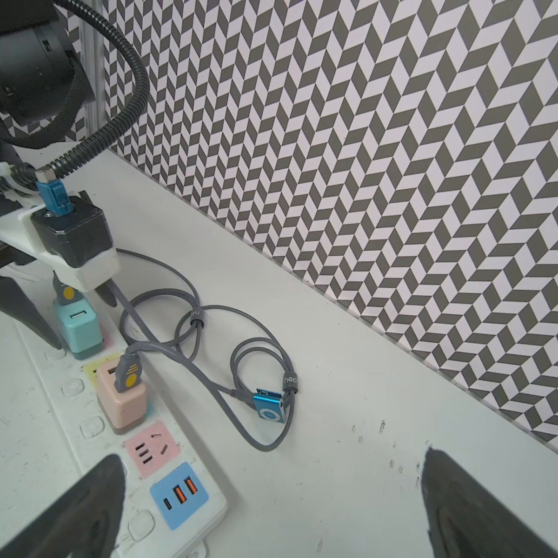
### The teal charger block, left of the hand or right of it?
left

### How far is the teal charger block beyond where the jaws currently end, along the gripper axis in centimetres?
17.8 cm

